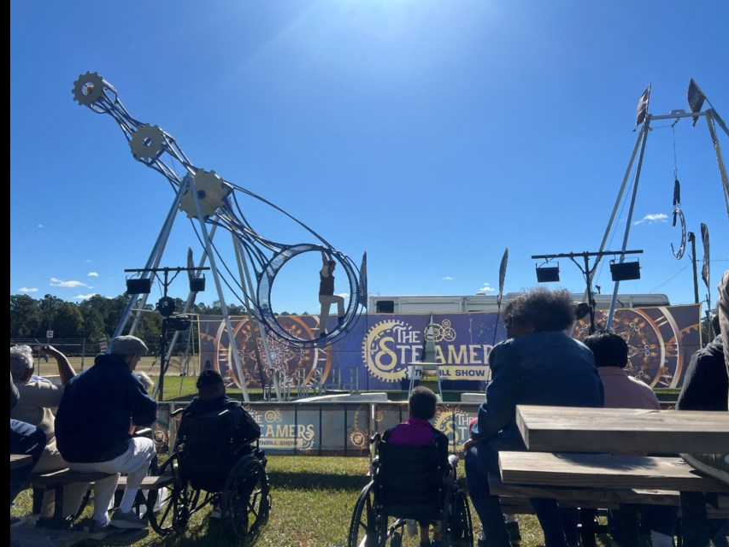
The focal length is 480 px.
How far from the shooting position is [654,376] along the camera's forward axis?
1212 cm

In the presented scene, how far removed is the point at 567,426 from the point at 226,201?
715 centimetres

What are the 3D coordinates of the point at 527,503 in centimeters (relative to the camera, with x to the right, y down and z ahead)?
(82, 116, 243)

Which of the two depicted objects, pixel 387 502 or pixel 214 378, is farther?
pixel 214 378

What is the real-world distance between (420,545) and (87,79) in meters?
7.64

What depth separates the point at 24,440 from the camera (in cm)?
262

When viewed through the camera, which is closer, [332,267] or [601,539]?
[601,539]

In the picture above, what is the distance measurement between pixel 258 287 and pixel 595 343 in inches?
229

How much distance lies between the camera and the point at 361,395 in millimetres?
10644

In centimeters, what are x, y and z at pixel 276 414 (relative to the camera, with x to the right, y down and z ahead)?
(-99, 159, 548)

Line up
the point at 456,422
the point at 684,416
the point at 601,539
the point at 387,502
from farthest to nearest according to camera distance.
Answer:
the point at 456,422
the point at 601,539
the point at 387,502
the point at 684,416

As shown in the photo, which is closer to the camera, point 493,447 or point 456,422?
point 493,447

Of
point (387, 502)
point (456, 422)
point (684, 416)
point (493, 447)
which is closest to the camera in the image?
point (684, 416)

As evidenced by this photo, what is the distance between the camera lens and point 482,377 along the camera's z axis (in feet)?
41.6

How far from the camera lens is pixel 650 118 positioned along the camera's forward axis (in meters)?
7.23

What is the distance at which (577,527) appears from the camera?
235cm

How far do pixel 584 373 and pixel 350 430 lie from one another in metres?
3.68

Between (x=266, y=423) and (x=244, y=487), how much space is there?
222 centimetres

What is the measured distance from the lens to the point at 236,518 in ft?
10.5

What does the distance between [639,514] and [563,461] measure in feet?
4.95

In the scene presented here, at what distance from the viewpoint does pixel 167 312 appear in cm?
720

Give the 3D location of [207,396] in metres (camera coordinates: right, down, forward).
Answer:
(-1.06, 0.83, 3.31)

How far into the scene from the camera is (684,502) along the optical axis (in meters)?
1.69
